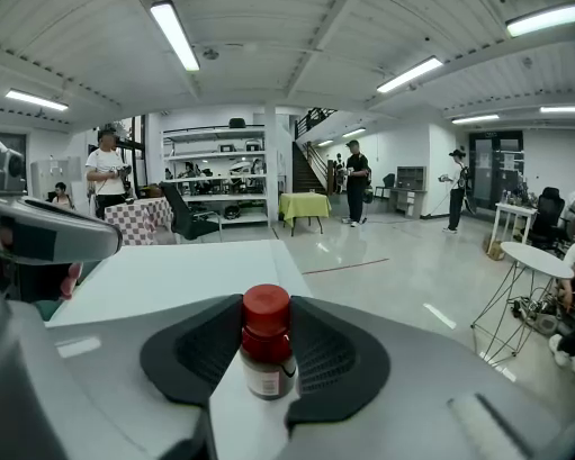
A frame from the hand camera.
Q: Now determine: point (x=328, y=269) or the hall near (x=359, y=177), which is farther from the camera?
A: the hall near (x=359, y=177)
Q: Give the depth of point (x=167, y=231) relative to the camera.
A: 2.00 m
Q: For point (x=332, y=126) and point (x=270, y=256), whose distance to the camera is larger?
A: point (x=332, y=126)
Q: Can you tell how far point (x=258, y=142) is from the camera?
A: 3.12 m
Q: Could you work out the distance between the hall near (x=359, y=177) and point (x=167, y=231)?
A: 3.45 m
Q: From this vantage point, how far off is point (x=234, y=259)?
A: 0.37 m
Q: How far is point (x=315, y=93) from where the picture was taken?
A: 3.18 m
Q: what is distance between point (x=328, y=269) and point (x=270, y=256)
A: 1.64 m
